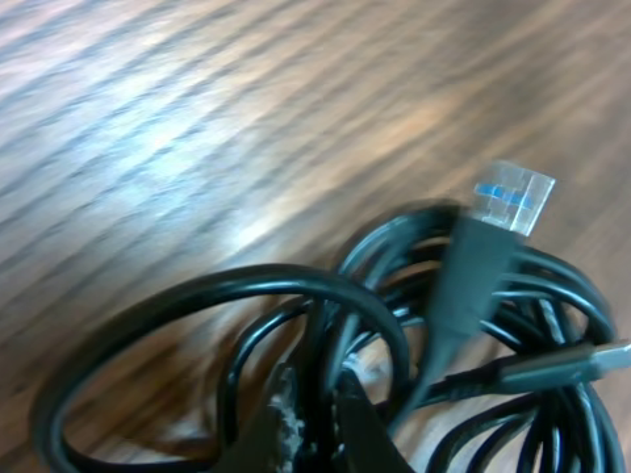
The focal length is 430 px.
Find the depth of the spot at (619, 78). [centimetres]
That's 19.7 centimetres.
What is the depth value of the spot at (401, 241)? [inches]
Somewhere near 5.0 inches.
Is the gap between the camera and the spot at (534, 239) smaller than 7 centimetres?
No
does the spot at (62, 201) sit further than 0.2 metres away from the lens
No
